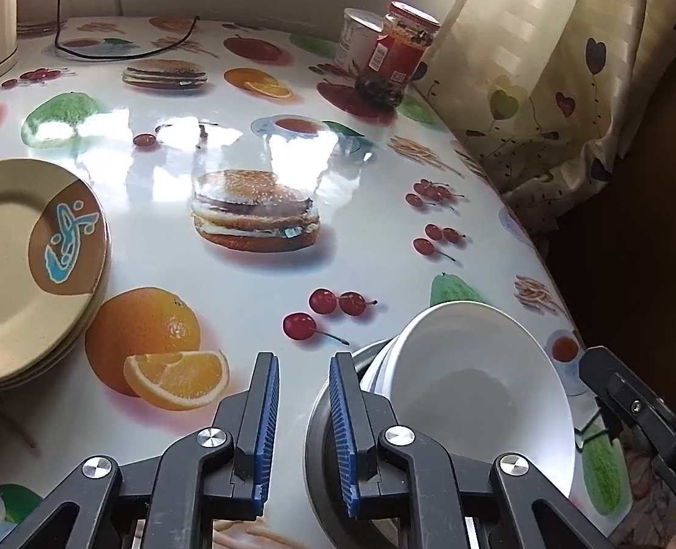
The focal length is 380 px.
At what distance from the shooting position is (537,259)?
1.238ft

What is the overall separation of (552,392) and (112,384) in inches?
8.53

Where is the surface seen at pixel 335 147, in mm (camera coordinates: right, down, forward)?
(-1, -122, 350)

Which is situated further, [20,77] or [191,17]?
[191,17]

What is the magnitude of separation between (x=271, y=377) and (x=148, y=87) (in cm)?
33.9

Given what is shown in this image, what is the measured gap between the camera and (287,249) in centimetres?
25.3

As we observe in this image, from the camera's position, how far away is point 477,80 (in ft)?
1.742

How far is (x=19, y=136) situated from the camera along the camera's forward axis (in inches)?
8.37

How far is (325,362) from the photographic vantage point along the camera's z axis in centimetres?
21.5

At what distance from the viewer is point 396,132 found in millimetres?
420

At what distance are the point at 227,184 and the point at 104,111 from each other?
0.145 metres

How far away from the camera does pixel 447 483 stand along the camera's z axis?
0.214ft

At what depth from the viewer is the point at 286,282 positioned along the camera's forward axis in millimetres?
237

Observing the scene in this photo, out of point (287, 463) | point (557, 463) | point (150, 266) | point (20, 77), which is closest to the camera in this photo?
point (557, 463)

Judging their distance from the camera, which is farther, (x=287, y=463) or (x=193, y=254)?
(x=193, y=254)

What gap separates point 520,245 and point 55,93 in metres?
0.506

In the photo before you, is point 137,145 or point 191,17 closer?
point 137,145

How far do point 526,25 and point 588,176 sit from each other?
284mm

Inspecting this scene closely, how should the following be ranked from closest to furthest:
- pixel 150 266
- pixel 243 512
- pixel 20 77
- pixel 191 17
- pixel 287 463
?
1. pixel 243 512
2. pixel 287 463
3. pixel 150 266
4. pixel 20 77
5. pixel 191 17

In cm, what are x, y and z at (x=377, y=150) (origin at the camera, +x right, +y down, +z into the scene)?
(4.2, -12.9, 37.7)

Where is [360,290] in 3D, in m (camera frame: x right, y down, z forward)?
(0.016, 0.011, 0.257)

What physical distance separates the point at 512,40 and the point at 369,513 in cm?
63.7

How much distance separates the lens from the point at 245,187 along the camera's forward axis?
10.73 inches
